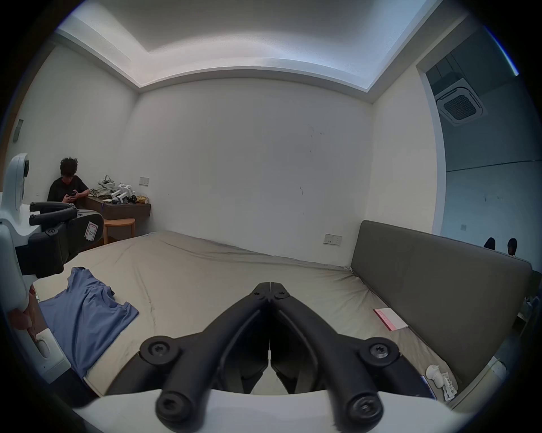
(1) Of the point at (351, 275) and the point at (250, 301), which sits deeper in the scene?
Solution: I'd go with the point at (351, 275).
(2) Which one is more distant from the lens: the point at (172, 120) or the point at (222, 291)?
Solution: The point at (172, 120) is more distant.
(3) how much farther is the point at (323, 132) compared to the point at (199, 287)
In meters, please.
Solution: About 0.65 m further away.
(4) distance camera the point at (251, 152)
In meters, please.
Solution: About 1.43 m from the camera.
